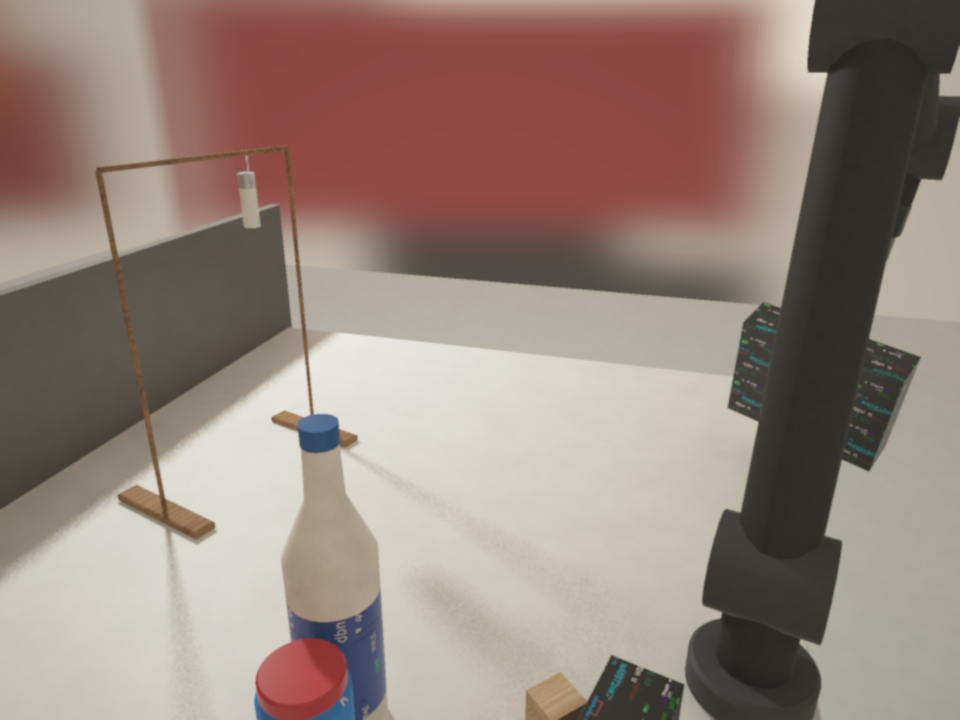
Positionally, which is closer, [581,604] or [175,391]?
[581,604]

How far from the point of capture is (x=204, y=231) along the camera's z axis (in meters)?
1.26

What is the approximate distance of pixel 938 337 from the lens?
418.9cm

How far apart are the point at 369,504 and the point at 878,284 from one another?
2.153 feet

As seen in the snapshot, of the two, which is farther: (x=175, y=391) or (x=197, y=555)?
(x=175, y=391)

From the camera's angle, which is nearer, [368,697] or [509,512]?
[368,697]

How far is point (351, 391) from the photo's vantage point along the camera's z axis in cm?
127.3

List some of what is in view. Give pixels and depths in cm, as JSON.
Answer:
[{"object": "bottle", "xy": [335, 569], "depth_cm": 52.7}]

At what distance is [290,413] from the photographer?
45.85 inches

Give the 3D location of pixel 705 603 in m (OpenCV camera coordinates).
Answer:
(0.197, 0.213, 0.618)

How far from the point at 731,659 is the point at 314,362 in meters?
0.98

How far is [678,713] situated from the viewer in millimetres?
585

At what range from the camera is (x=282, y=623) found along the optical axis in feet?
2.44

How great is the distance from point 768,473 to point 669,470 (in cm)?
45.5

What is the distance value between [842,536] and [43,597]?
2.38 meters

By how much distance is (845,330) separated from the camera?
54.1 centimetres

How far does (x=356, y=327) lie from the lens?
14.085 ft

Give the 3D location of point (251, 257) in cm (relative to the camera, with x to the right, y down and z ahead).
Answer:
(-45.7, -20.5, 141.3)
